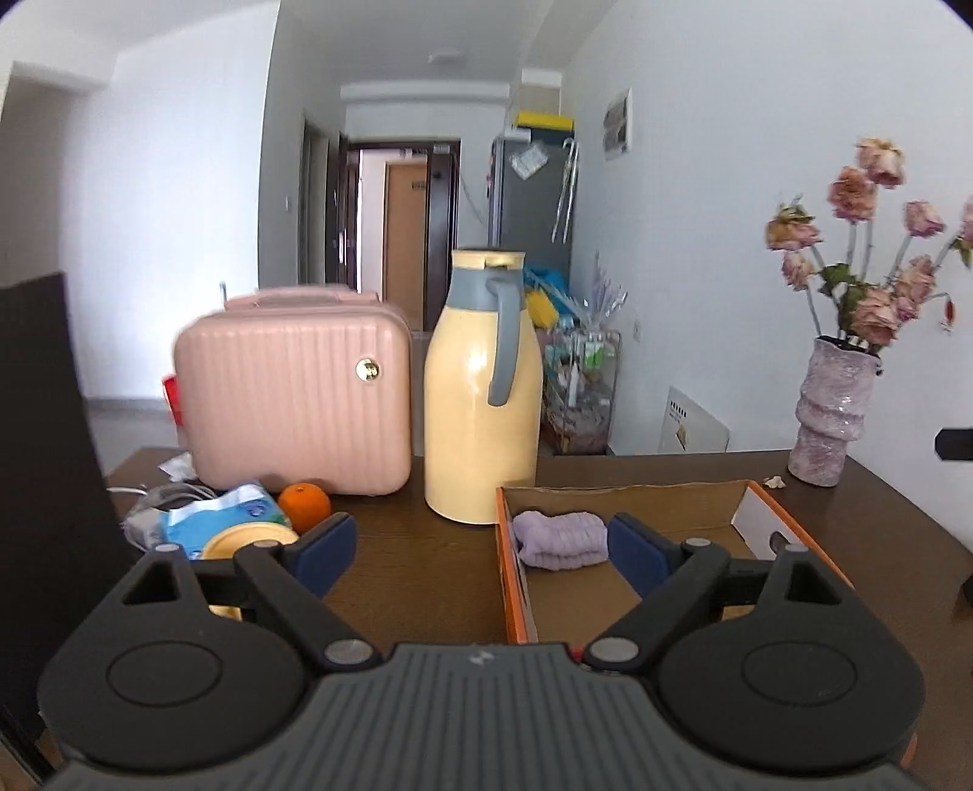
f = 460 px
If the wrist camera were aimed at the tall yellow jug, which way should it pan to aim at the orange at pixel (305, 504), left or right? left
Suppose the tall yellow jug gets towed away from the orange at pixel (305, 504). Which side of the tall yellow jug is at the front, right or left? right
